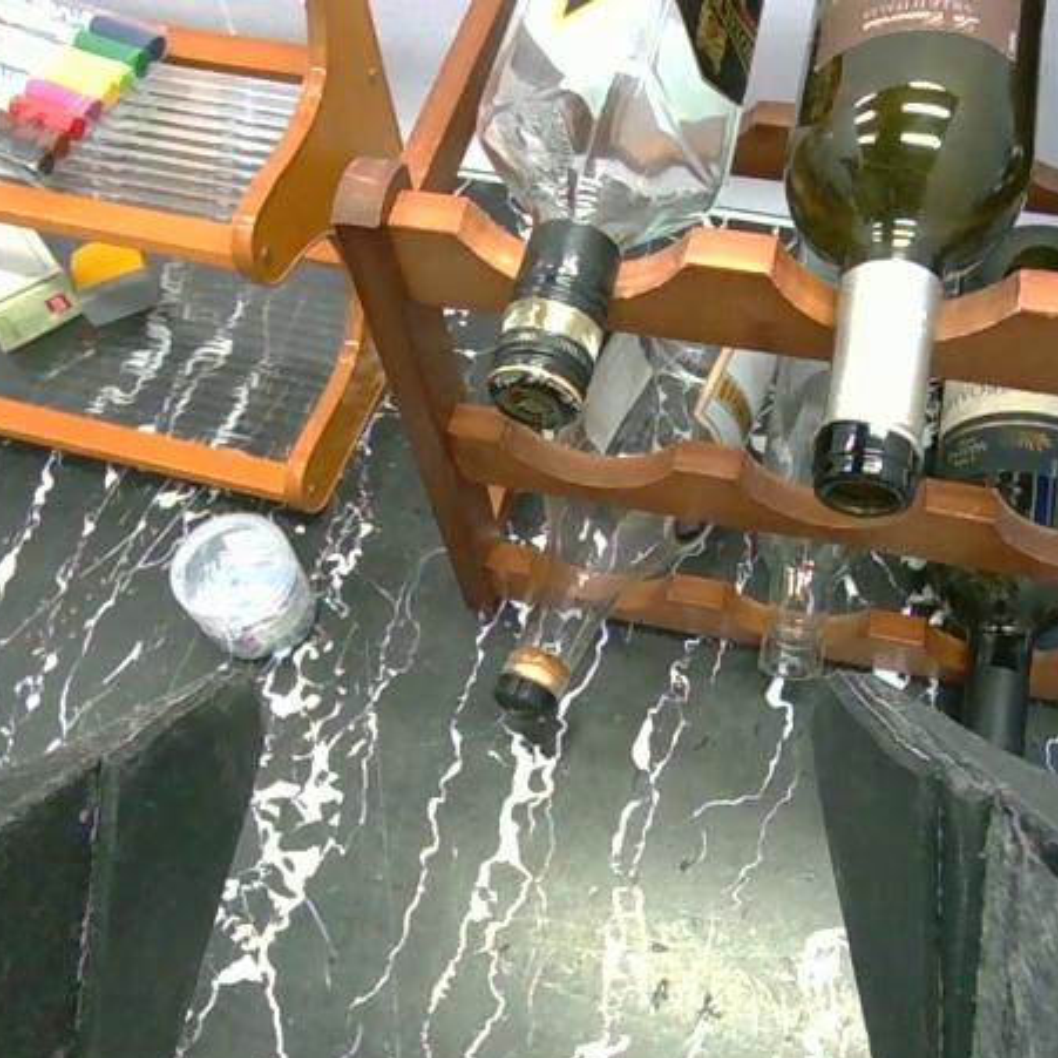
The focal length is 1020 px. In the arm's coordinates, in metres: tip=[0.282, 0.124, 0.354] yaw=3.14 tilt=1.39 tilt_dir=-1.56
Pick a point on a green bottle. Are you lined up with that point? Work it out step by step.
Green bottle: at (899, 141)
Going straight down, the gripper lands at: (625, 999)
Error right in the picture ≈ 0.095 m
Error up in the picture ≈ 0.189 m
Picture right, in the arm's axes = (cos(yaw), sin(yaw)) = (cos(3.14), sin(3.14)) = (-1.000, 0.002)
Picture up, in the arm's axes = (-sin(yaw), cos(yaw)) = (-0.002, -1.000)
Move = error right × picture right + error up × picture up = 0.095 × (-1.000, 0.002) + 0.189 × (-0.002, -1.000) = (-0.095, -0.189) m
Goal = tip + move = (0.282, 0.124) + (-0.095, -0.189) = (0.187, -0.065) m
Distance to move = √((-0.095)² + (-0.189)²) = 0.212 m
Lined up (within 0.02 m)? 0.212 ≥ 0.02, so no
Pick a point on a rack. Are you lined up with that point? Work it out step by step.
Rack: at (721, 277)
Going straight down, the gripper lands at: (625, 999)
Error right in the picture ≈ 0.043 m
Error up in the picture ≈ 0.164 m
Picture right, in the arm's axes = (cos(yaw), sin(yaw)) = (cos(3.14), sin(3.14)) = (-1.000, 0.002)
Picture up, in the arm's axes = (-sin(yaw), cos(yaw)) = (-0.002, -1.000)
Move = error right × picture right + error up × picture up = 0.043 × (-1.000, 0.002) + 0.164 × (-0.002, -1.000) = (-0.043, -0.164) m
Goal = tip + move = (0.282, 0.124) + (-0.043, -0.164) = (0.239, -0.040) m
Distance to move = √((-0.043)² + (-0.164)²) = 0.170 m
Lined up (within 0.02 m)? 0.170 ≥ 0.02, so no
